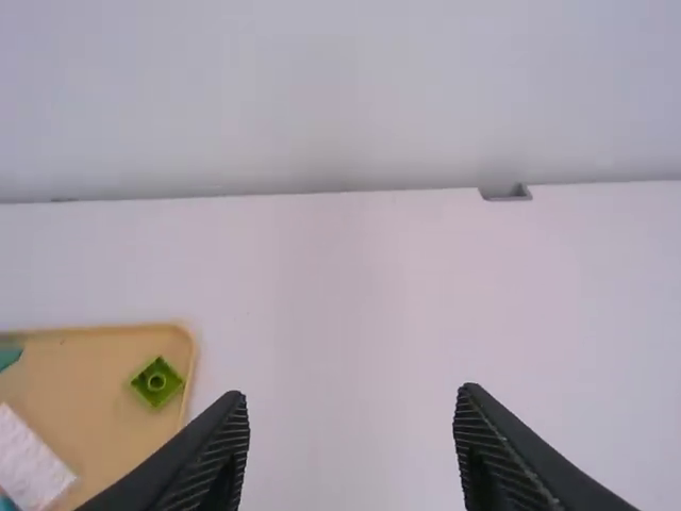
**how much left or right till im lined up with the green square block
Measure in millimeters. Roughly is fine. Tell me briefly.**
Close to 155 mm to the left.

**Tool tip moves 500 mm along its heading. Still short of the green square block afterwards? Return a boolean.**
false

